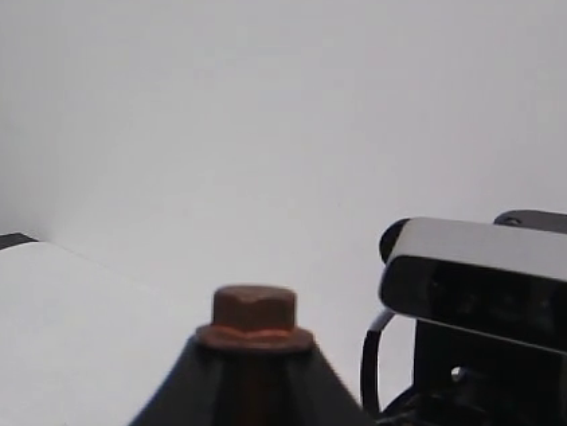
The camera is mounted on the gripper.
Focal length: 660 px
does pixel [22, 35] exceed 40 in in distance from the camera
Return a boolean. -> False
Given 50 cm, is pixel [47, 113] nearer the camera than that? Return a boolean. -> False
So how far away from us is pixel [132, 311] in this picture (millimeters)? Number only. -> 729
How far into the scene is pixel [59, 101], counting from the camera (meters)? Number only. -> 0.821
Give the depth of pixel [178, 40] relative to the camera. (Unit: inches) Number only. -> 29.3
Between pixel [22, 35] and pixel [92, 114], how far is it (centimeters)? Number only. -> 14.0
